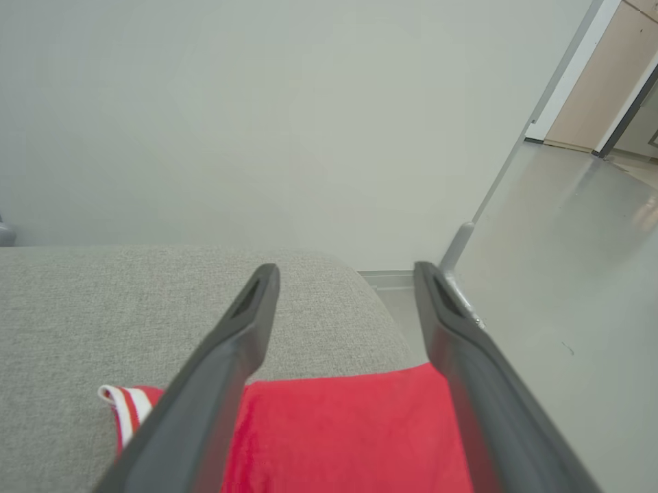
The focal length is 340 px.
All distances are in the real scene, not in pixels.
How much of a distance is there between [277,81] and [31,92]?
311mm

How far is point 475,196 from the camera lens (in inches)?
26.45

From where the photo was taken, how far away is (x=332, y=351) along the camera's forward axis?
0.261 m

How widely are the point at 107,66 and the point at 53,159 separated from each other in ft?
0.527

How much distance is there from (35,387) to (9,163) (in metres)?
0.436

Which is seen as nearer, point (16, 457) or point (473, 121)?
point (16, 457)

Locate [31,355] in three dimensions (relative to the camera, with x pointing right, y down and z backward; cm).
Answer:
(-17.9, 6.5, -19.6)

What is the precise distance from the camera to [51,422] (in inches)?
6.81

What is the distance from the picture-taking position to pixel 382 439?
193mm

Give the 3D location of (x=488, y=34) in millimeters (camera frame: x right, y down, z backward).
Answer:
(225, -300, -464)

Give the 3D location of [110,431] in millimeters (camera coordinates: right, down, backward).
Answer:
(-118, 100, -178)

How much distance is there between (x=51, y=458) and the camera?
0.161m

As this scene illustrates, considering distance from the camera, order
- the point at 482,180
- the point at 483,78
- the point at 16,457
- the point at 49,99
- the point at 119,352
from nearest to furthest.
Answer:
the point at 16,457 < the point at 119,352 < the point at 49,99 < the point at 483,78 < the point at 482,180

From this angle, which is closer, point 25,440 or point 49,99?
point 25,440

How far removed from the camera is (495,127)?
55.9cm

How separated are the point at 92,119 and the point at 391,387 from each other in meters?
0.503

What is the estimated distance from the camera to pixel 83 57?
401 mm

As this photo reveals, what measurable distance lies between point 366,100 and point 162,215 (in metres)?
0.374

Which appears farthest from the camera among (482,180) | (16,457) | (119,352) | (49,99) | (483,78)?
(482,180)

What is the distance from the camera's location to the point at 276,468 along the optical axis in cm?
16.7

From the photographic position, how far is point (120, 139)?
472mm

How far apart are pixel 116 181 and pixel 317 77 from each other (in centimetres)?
33.8
